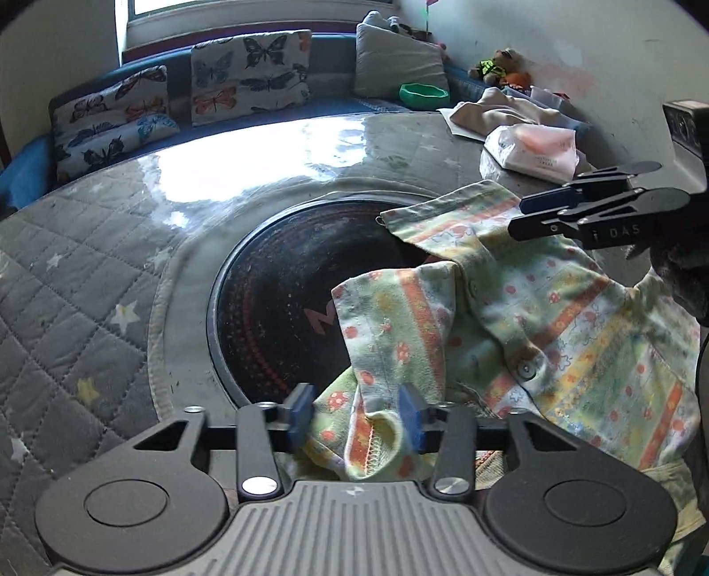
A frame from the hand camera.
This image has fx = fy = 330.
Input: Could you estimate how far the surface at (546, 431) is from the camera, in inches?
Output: 3.0in.
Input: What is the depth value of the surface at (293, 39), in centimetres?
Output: 120.8cm.
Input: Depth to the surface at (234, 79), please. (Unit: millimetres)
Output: 1198mm.
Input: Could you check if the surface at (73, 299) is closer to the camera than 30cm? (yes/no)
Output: Yes.
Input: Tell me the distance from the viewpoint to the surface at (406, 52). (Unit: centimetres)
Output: 146.5cm.
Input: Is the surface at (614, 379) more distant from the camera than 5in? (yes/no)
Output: Yes.
